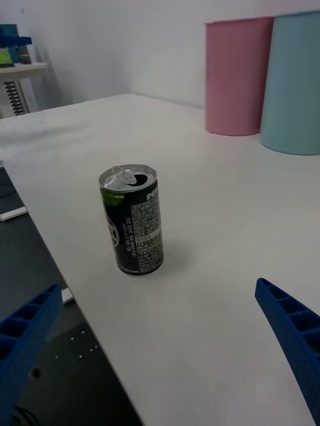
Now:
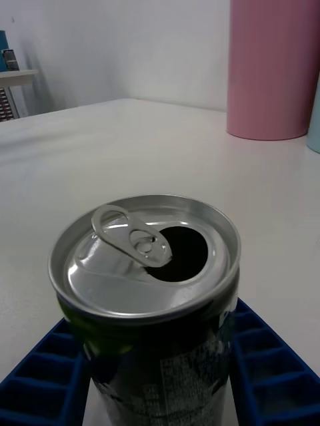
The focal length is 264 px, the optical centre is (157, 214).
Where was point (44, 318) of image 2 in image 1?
[82, 232]
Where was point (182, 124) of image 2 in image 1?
[172, 120]
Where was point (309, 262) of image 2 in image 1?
[227, 208]
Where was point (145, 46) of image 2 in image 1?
[145, 50]
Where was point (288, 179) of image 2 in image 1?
[235, 163]
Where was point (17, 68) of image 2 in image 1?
[30, 62]
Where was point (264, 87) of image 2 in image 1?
[228, 96]
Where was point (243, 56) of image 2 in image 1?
[213, 73]
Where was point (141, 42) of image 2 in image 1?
[142, 46]
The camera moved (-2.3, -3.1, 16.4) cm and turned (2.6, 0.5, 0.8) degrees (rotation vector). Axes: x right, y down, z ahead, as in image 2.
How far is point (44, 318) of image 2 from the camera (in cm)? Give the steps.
In image 1: (82, 232)
Lens distortion: small
With the camera's turn undone = (82, 232) rotated by (-2.6, -0.5, -0.8) degrees = (80, 245)
Parallax in y = 245 - 318 = -73 px
Pixels from centre = 245 - 214 = 31 px
Depth = (focal length · move down - pixels from centre · move ahead) / parallax = (264 · (-3.1) - 31 · 16.4) / (-73) = (-818.4 - 508.4) / (-73) = -1326.8 / (-73) = 18.2 cm
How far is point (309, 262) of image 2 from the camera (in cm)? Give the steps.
In image 1: (227, 208)
Lens distortion: small
With the camera's turn undone = (227, 208) rotated by (-2.6, -0.5, -0.8) degrees = (225, 219)
Parallax in x = 225 - 309 = -84 px
Pixels from centre = 225 - 157 = 68 px
Depth = (focal length · move right - pixels from centre · move ahead) / parallax = (264 · (-2.3) - 68 · 16.4) / (-84) = (-607.2 - 1115.2) / (-84) = -1722.4 / (-84) = 20.5 cm
